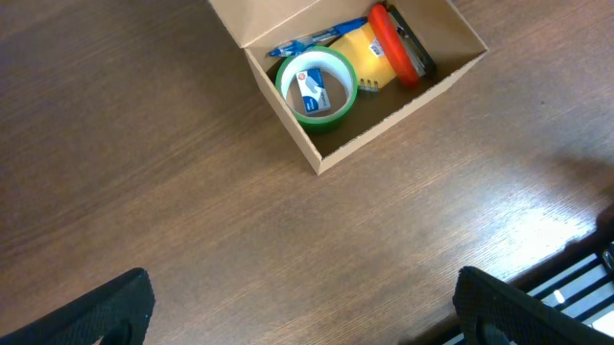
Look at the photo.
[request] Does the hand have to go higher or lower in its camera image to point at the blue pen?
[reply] up
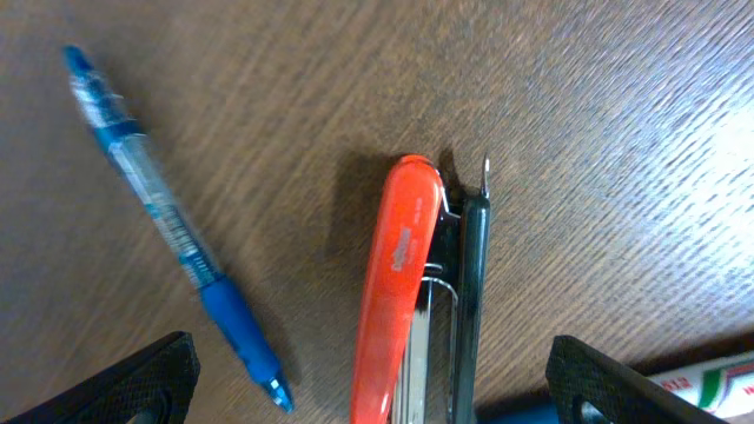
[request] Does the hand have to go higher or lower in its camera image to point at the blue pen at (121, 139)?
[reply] up
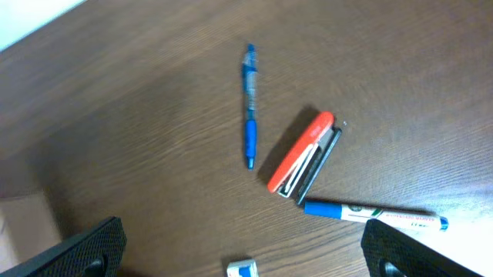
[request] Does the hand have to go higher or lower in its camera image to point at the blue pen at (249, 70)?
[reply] up
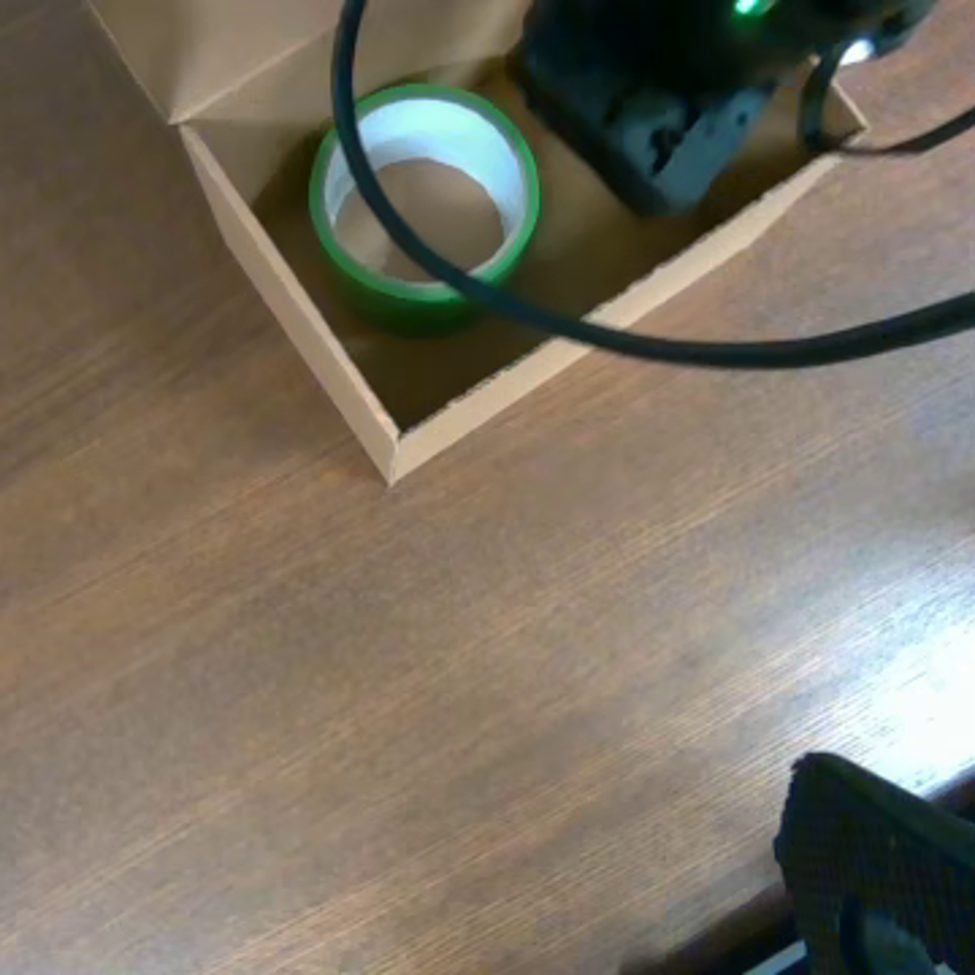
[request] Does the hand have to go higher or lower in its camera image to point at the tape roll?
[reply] up
